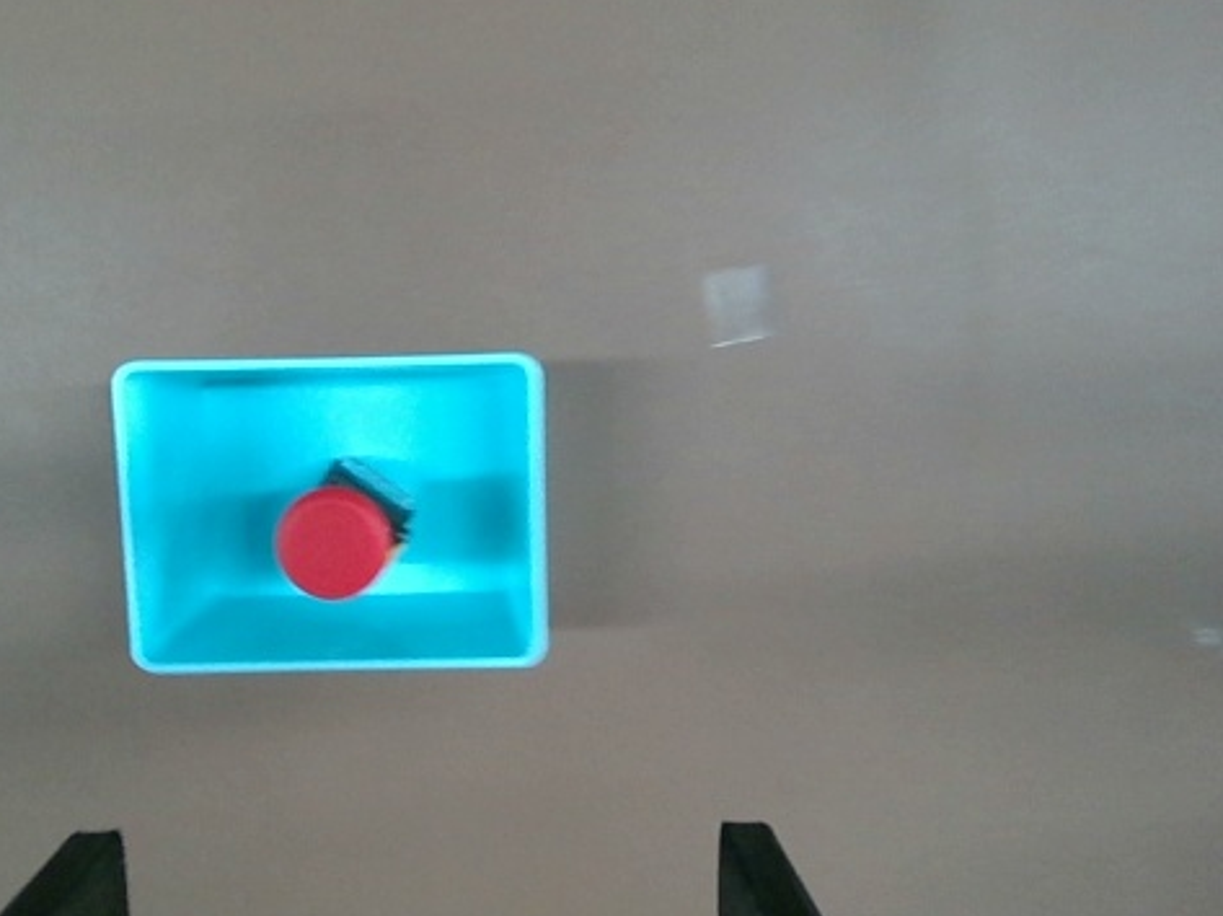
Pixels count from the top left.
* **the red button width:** 38 millimeters
